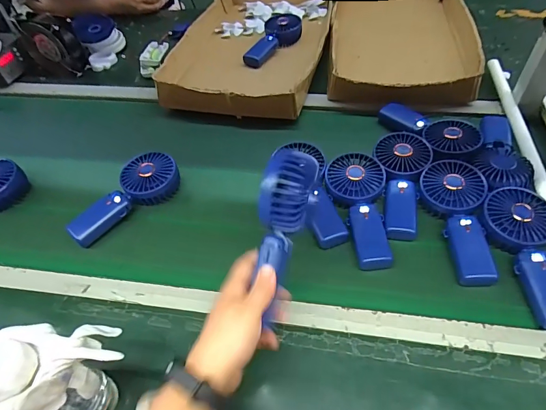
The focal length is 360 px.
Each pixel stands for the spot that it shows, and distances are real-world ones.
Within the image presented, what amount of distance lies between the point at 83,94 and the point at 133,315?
0.544 m

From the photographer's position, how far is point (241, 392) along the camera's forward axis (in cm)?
39.3

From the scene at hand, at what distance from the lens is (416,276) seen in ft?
1.624

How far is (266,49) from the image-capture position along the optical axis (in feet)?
2.611

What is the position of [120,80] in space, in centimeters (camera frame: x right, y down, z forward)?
(-34.7, -28.3, 83.4)

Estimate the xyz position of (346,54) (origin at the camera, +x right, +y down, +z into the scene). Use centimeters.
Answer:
(16.1, -33.1, 79.6)

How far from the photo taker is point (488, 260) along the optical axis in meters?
0.447

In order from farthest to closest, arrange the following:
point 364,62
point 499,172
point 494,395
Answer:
point 364,62 > point 499,172 > point 494,395

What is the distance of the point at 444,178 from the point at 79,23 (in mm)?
879

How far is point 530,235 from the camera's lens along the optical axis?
1.480 ft

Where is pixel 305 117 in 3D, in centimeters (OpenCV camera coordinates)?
(6.3, -17.0, 70.8)

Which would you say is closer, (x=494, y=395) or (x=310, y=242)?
(x=494, y=395)

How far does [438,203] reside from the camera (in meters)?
0.499

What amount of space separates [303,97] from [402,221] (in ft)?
1.024

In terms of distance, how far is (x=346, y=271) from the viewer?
507 millimetres

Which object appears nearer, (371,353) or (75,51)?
(371,353)

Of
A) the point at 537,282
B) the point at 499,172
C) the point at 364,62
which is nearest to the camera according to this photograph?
the point at 537,282

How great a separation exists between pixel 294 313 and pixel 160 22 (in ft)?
2.935

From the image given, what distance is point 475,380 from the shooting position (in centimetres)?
37.9

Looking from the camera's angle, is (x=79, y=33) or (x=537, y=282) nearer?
(x=537, y=282)

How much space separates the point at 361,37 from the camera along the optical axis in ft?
2.726

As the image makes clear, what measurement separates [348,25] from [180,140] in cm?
51.0

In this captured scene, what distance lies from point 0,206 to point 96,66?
42.3cm
